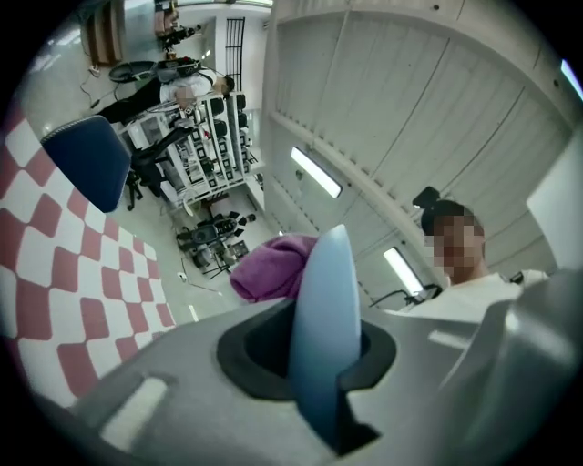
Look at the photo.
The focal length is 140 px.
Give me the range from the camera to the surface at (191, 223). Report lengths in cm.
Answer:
340.8 cm
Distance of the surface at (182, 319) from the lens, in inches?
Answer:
52.1 in
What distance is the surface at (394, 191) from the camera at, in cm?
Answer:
162.1 cm
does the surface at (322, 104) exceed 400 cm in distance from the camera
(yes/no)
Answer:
no
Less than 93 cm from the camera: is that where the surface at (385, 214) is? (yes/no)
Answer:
no
